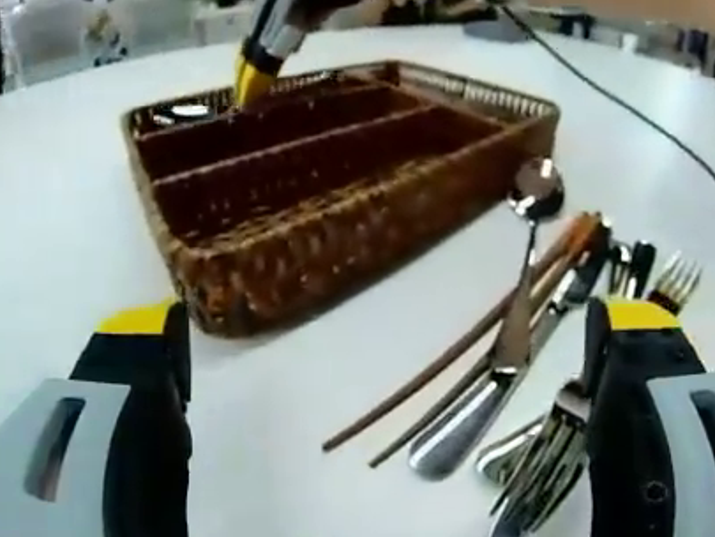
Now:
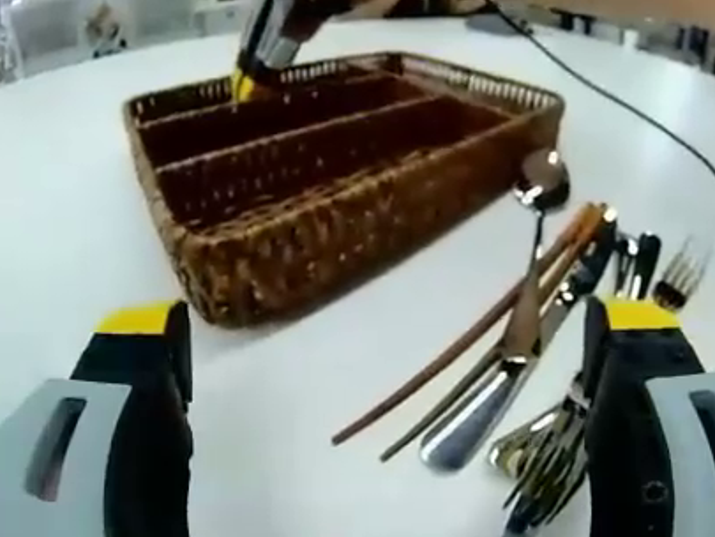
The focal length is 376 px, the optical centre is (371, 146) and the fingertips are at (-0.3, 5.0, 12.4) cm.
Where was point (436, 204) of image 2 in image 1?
[428, 216]
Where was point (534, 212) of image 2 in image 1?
[527, 222]
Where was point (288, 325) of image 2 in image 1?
[282, 335]
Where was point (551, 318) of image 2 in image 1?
[542, 328]
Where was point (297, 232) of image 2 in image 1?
[290, 245]
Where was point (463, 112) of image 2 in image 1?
[457, 122]
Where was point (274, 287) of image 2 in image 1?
[268, 298]
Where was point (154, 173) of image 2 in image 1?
[151, 186]
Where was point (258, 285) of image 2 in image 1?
[252, 296]
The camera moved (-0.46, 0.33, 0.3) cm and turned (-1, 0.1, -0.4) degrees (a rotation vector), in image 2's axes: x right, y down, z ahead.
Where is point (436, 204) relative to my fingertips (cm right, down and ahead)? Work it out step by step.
Same point in image 1: (428, 216)
Lens distortion: small
Without the rotation = (428, 216) rotated by (1, -0.1, 0.4) degrees = (427, 210)
Shift in x = 427 - 436 = -9 px, too small to triangulate
Depth by eye ≈ 21.3 cm
Right of the camera = (x - centre x) × depth / focal length = (436 - 371) × 21.3 / 376 = 3.7 cm
Down from the camera = (y - centre y) × depth / focal length = (204 - 146) × 21.3 / 376 = 3.3 cm
From the fingertips = (right, down, depth) - fingertips = (3.7, 3.3, 21.3) - (-0.3, 5.0, 12.4) = (4.0, -1.7, 8.9) cm
Between the fingers? no
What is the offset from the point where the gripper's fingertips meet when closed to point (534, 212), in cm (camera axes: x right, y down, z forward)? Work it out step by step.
Same point in image 1: (527, 222)
Lens distortion: small
Without the rotation = (527, 222) rotated by (1, -0.1, 0.4) degrees = (525, 216)
Shift in x = 525 - 534 = -9 px, too small to triangulate
Depth by eye ≈ 23.9 cm
Right of the camera ≈ 11.2 cm
Down from the camera ≈ 4.6 cm
From the fingertips = (right, down, depth) - fingertips = (11.2, 4.6, 23.9) - (-0.3, 5.0, 12.4) = (11.5, -0.4, 11.5) cm
Between the fingers? no
